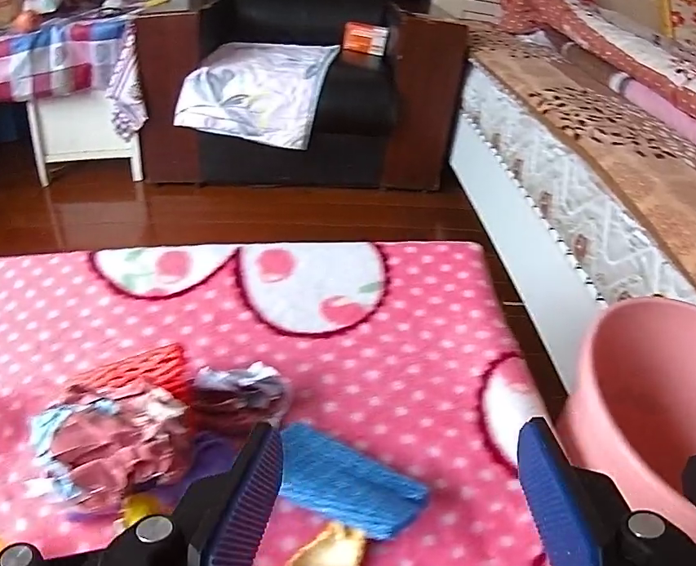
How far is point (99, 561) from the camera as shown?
0.217 ft

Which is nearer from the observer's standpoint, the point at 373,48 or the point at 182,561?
the point at 182,561

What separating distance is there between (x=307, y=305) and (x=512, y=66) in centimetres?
105.6

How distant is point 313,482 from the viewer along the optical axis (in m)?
0.233

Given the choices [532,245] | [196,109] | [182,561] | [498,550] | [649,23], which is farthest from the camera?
[649,23]

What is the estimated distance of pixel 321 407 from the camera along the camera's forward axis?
0.303 meters

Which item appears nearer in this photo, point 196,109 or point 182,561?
point 182,561

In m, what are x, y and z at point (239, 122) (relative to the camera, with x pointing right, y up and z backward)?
(-0.306, 0.442, -1.322)

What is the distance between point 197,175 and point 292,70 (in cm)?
43.1

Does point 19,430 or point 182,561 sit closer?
point 182,561

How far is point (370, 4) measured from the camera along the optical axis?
5.225 feet

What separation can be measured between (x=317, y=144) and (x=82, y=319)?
1.175 m

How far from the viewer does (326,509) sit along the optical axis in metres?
0.216

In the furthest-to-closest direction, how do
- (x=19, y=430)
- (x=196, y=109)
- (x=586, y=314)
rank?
(x=196, y=109)
(x=586, y=314)
(x=19, y=430)

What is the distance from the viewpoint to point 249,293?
375 mm

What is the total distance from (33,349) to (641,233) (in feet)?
2.412

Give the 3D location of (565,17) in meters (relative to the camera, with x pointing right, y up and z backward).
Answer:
(0.622, 0.801, -1.245)

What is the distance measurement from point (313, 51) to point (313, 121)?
1.007ft

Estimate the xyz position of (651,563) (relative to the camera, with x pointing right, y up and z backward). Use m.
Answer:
(0.047, -0.045, -0.060)

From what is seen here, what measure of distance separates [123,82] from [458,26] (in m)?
0.948

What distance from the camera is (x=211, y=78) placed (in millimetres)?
1279

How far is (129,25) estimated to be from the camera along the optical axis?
3.905 ft

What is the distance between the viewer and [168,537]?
73 millimetres
